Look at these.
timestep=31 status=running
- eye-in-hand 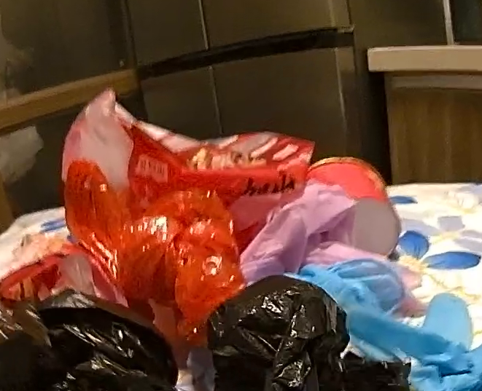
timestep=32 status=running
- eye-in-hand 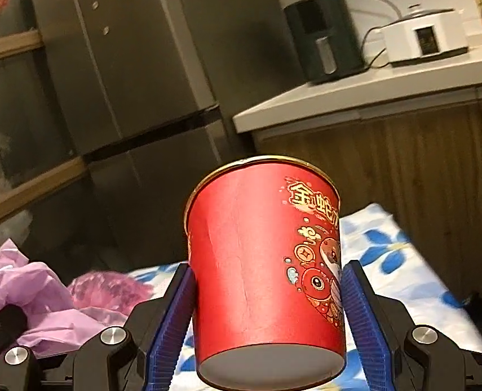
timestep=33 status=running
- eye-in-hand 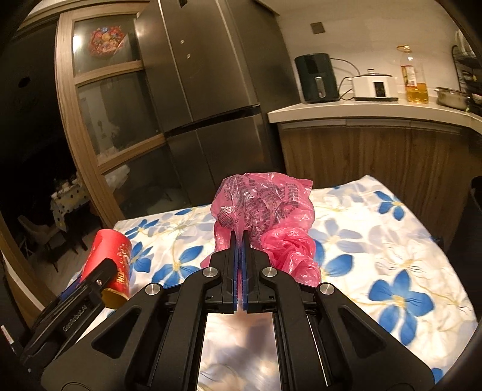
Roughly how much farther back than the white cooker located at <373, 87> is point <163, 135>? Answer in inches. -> 22.3 in
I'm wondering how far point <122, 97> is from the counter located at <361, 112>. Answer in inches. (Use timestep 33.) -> 52.9 in
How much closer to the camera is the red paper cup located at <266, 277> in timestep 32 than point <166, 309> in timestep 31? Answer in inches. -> 3.9 in
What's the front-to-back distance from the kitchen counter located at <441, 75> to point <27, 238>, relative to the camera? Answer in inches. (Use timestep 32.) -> 21.3 in
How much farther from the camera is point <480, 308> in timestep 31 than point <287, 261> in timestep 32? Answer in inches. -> 4.5 in
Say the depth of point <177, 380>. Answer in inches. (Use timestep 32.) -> 11.4 in
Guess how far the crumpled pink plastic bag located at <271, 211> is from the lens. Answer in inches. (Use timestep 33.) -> 5.5 in
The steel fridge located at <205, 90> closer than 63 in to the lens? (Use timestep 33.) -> yes
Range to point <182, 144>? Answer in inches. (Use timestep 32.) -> 36.8 in
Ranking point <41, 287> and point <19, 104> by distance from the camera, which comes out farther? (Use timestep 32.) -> point <19, 104>
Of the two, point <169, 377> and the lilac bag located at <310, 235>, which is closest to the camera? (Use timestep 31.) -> point <169, 377>
